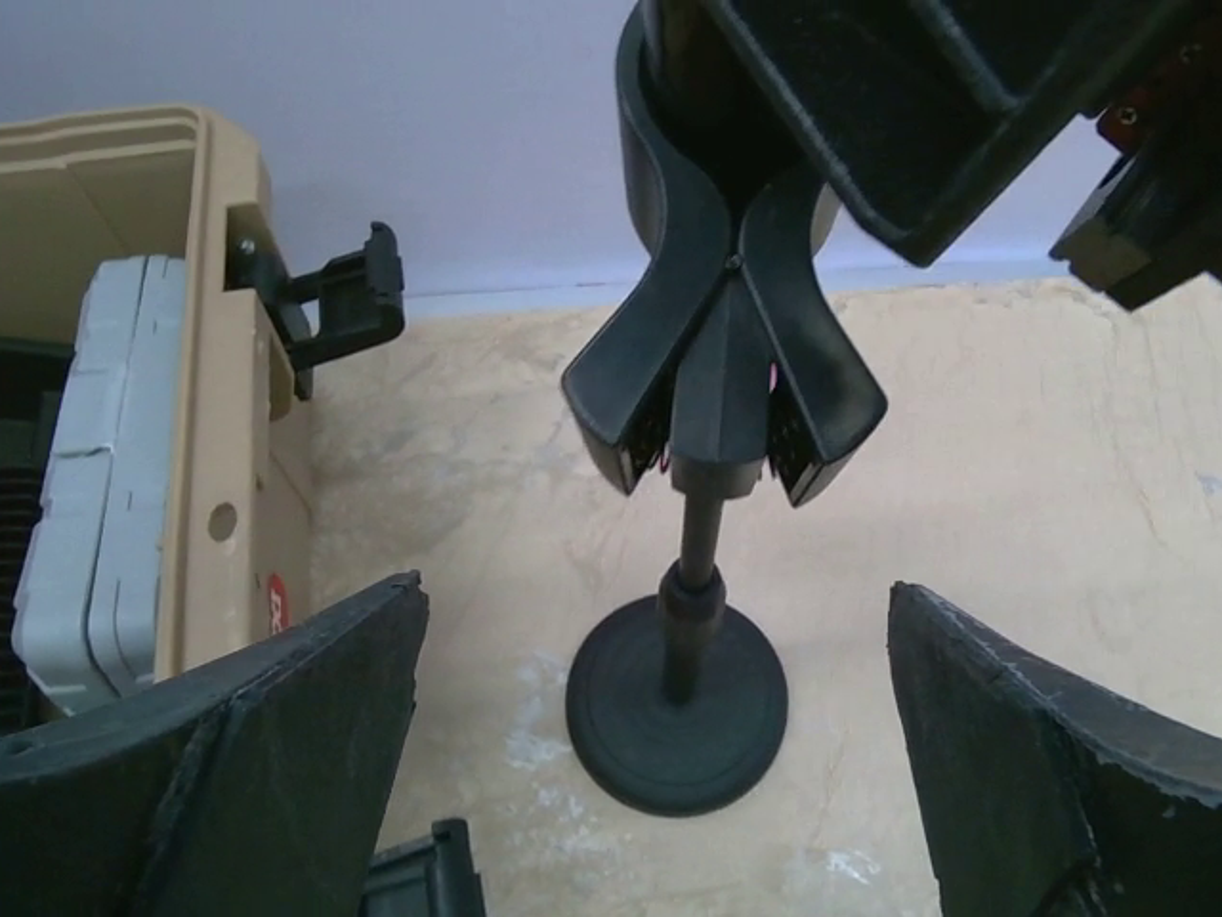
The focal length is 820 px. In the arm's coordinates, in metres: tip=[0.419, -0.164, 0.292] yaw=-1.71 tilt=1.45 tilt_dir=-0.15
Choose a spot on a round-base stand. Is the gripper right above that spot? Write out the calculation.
Round-base stand: pixel (674, 755)
Spot straight below the gripper: (650, 862)
Gap right in the image ≈ 0.010 m
Gap up in the image ≈ 0.044 m
Image right, in the arm's axes = (cos(yaw), sin(yaw)) = (cos(-1.71), sin(-1.71)) = (-0.139, -0.990)
Image up, in the arm's axes = (-sin(yaw), cos(yaw)) = (0.990, -0.139)
Move = gap right × image right + gap up × image up = 0.010 × (-0.139, -0.990) + 0.044 × (0.990, -0.139) = (0.042, -0.016) m
Target = tip + move = (0.419, -0.164) + (0.042, -0.016) = (0.461, -0.180) m
Distance to move = √(0.042² + (-0.016)²) = 0.045 m
Lined up (within 0.02 m)? 0.045 ≥ 0.02, so no
